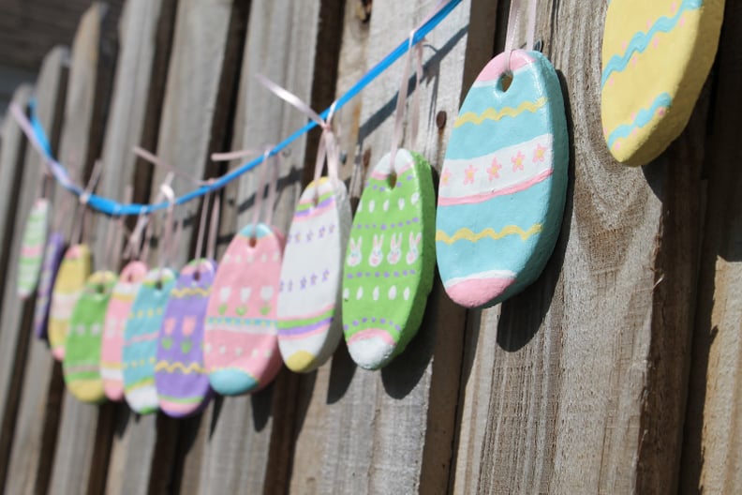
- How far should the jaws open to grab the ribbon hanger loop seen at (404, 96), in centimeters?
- 0.9 centimeters
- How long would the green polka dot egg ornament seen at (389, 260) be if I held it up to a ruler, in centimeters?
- 8.5 centimeters
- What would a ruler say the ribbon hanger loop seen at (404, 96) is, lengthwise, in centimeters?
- 5.7 centimeters
